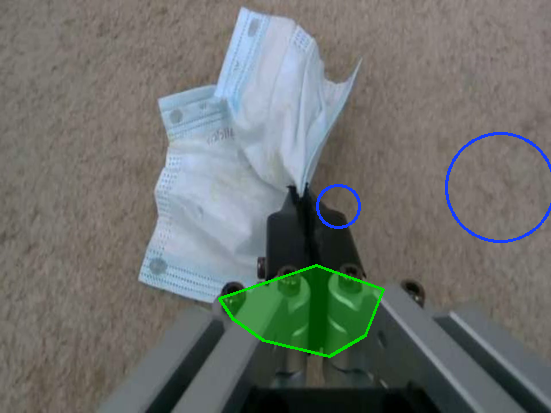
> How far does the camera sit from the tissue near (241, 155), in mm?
Looks like 156 millimeters.
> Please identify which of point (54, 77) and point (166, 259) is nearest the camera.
The nearer one is point (166, 259).
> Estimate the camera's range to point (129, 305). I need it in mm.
Estimated at 126 millimeters.
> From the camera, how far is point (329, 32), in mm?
The camera is 178 millimeters from point (329, 32).
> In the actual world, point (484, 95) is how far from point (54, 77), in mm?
Just about 261 millimeters.
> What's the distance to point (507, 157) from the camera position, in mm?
That's 139 millimeters.
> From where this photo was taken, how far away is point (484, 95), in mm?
Roughly 152 millimeters from the viewpoint.
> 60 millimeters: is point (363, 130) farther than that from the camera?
Yes
